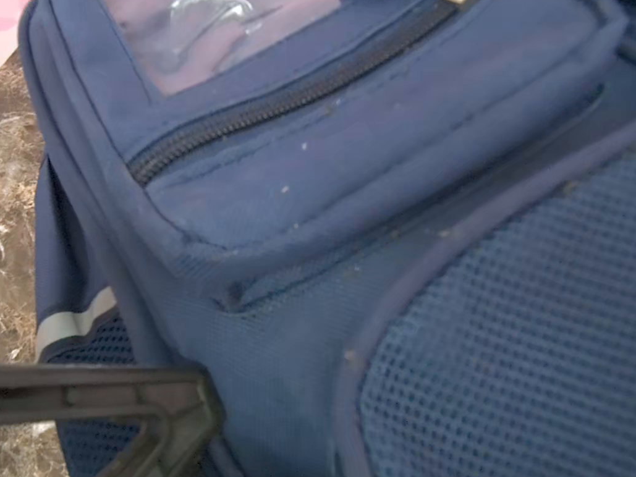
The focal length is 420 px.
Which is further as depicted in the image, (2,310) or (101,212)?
(2,310)

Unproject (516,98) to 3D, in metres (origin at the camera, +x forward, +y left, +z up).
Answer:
(0.098, -0.040, 0.027)

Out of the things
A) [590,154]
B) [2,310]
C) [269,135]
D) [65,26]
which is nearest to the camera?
[590,154]

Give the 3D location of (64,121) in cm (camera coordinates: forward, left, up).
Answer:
(13.0, 8.6, 3.7)

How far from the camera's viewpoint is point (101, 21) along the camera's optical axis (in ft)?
0.49

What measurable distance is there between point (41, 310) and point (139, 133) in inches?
3.35

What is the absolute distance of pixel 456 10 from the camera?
0.12m

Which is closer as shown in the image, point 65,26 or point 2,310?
point 65,26

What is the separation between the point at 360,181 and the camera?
0.09m

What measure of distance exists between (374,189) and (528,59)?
0.146 feet

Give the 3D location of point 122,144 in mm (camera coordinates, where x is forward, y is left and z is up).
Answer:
(110, 55, 25)

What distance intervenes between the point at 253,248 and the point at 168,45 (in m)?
0.09

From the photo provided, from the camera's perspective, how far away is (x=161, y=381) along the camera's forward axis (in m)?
0.09

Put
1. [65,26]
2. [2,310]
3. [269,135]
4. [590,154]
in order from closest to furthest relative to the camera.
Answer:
[590,154], [269,135], [65,26], [2,310]

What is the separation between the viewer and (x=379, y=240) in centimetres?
9.4

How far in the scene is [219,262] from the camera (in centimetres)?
8.9

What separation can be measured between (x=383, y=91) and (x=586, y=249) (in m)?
0.06

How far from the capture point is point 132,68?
133mm

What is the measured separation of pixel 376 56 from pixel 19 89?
305mm

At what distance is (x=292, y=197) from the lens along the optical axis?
0.09m

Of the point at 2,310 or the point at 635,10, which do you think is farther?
the point at 2,310

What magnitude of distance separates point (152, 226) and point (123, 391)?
0.04 meters

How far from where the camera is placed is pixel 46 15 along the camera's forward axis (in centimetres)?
15.1
